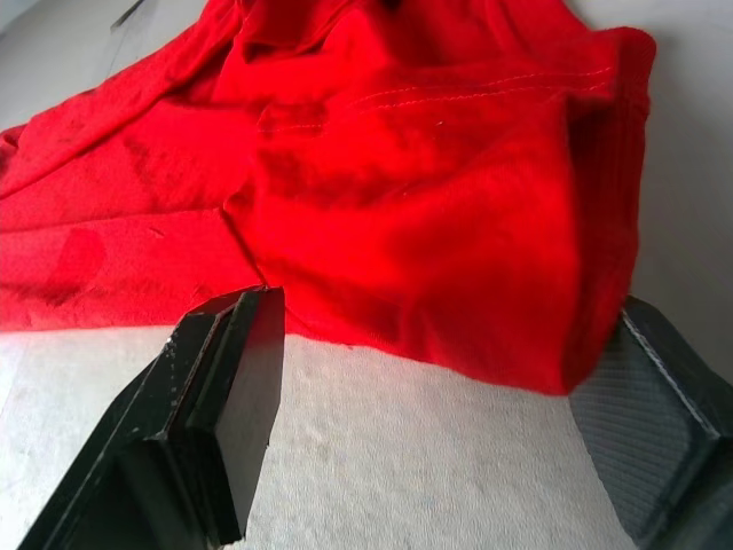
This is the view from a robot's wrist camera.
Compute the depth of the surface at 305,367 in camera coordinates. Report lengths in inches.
Estimated at 5.8 inches.
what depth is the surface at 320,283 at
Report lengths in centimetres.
I'd estimate 12.9 centimetres.
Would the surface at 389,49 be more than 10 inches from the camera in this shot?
nope
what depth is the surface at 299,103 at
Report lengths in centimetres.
Close to 17.7 centimetres.
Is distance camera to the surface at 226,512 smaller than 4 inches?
yep
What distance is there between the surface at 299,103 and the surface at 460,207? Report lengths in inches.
Just about 4.3 inches.
